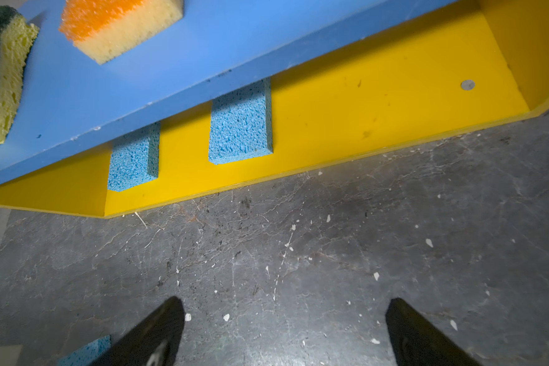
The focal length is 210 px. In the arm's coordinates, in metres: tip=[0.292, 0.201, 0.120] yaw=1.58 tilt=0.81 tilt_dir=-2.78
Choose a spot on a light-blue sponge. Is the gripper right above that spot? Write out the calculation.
Light-blue sponge: pixel (98, 345)
Where the gripper would land: (329, 280)
Error right in the picture ~ -0.297 m
Error up in the picture ~ -0.087 m
Picture right, in the arm's axes = (cos(yaw), sin(yaw)) = (cos(1.58), sin(1.58)) = (-0.009, 1.000)
Picture up, in the arm's axes = (-sin(yaw), cos(yaw)) = (-1.000, -0.009)
Move = error right * picture right + error up * picture up = -0.297 * (-0.009, 1.000) + (-0.087) * (-1.000, -0.009) = (0.090, -0.296) m
New position = tip + move = (0.292, 0.201) + (0.090, -0.296) = (0.382, -0.095) m
Distance to move = sqrt(0.090**2 + (-0.296)**2) = 0.309 m
Lined up (within 0.02 m)? 0.309 >= 0.02, so no
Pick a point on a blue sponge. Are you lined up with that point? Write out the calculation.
Blue sponge: pixel (241, 109)
Where the gripper would land: (329, 280)
Error right in the picture ~ -0.086 m
Error up in the picture ~ 0.168 m
Picture right, in the arm's axes = (cos(yaw), sin(yaw)) = (cos(1.58), sin(1.58)) = (-0.009, 1.000)
Picture up, in the arm's axes = (-sin(yaw), cos(yaw)) = (-1.000, -0.009)
Move = error right * picture right + error up * picture up = -0.086 * (-0.009, 1.000) + 0.168 * (-1.000, -0.009) = (-0.167, -0.088) m
New position = tip + move = (0.292, 0.201) + (-0.167, -0.088) = (0.125, 0.113) m
Distance to move = sqrt((-0.167)**2 + (-0.088)**2) = 0.189 m
Lined up (within 0.02 m)? 0.189 >= 0.02, so no
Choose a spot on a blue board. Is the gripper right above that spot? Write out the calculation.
Blue board: pixel (233, 42)
Where the gripper would land: (329, 280)
Error right in the picture ~ -0.016 m
Error up in the picture ~ 0.111 m
Picture right, in the arm's axes = (cos(yaw), sin(yaw)) = (cos(1.58), sin(1.58)) = (-0.009, 1.000)
Picture up, in the arm's axes = (-sin(yaw), cos(yaw)) = (-1.000, -0.009)
Move = error right * picture right + error up * picture up = -0.016 * (-0.009, 1.000) + 0.111 * (-1.000, -0.009) = (-0.111, -0.017) m
New position = tip + move = (0.292, 0.201) + (-0.111, -0.017) = (0.181, 0.184) m
Distance to move = sqrt((-0.111)**2 + (-0.017)**2) = 0.112 m
Lined up (within 0.02 m)? 0.112 >= 0.02, so no
